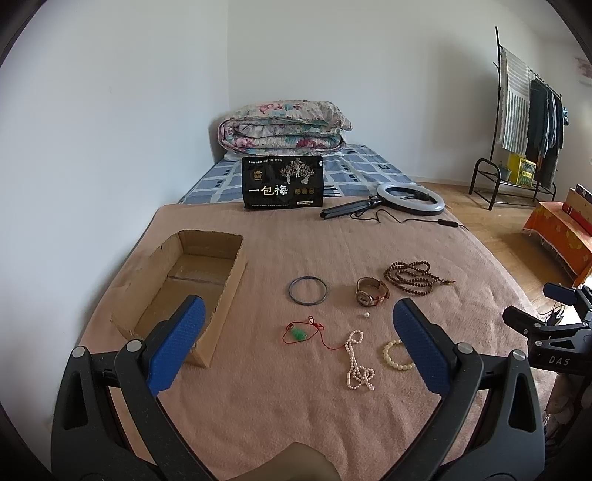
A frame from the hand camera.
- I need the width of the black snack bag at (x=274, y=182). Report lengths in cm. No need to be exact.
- about 15 cm
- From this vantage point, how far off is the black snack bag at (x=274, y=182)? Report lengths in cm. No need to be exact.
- about 64 cm
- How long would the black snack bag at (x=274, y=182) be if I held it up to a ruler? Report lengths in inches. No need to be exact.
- about 9 in
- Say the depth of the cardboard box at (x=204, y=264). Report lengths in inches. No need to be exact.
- about 18 in
